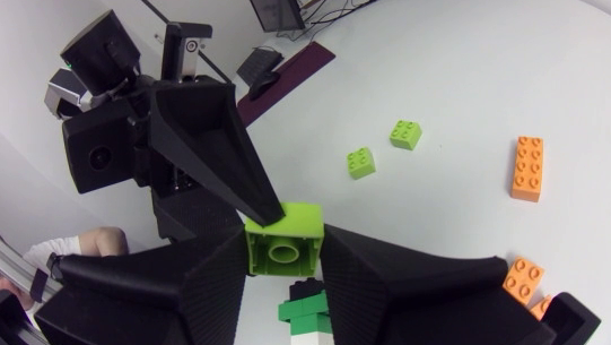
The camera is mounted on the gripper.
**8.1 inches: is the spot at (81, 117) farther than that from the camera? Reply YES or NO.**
NO

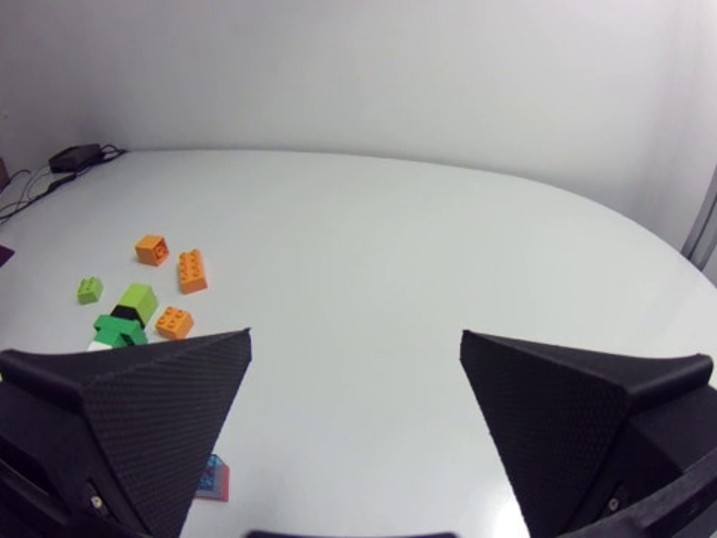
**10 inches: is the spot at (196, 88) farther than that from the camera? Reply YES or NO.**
YES

